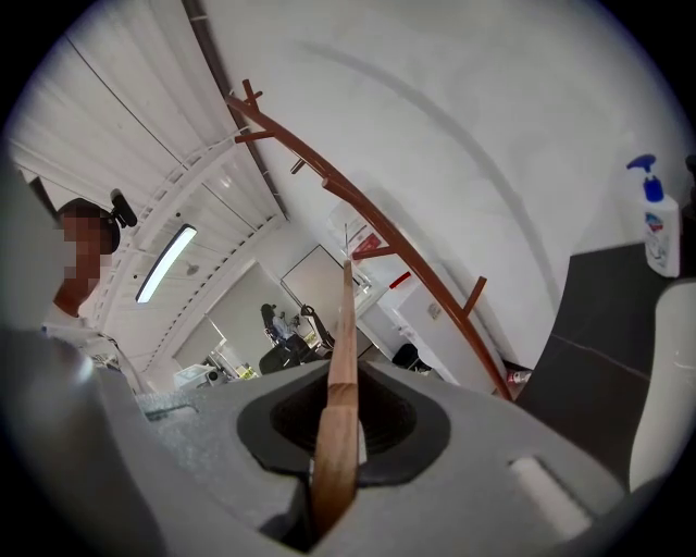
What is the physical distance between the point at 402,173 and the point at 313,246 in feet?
8.60

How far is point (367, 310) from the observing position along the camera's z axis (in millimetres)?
1303

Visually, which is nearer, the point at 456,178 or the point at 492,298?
the point at 456,178

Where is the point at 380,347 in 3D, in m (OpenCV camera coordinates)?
(0.269, 0.592, 1.326)

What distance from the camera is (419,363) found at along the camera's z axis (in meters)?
1.07

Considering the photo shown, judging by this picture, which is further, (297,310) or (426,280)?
(297,310)

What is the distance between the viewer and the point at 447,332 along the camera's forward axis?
2.033ft

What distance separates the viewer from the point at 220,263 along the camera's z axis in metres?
2.83

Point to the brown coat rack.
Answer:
(389, 235)

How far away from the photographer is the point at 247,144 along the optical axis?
1236mm

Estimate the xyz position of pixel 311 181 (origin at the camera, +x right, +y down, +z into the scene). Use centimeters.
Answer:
(-26.8, -70.5, 107.6)

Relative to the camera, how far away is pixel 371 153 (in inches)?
19.65

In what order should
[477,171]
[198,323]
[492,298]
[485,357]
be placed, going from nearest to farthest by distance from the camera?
1. [477,171]
2. [485,357]
3. [492,298]
4. [198,323]

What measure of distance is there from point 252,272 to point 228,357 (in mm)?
2091

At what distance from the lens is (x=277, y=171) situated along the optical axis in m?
1.50

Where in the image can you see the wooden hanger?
(339, 403)

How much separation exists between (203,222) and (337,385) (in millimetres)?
2694

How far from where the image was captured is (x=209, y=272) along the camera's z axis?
270.7 centimetres

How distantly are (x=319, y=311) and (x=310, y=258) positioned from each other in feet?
2.94
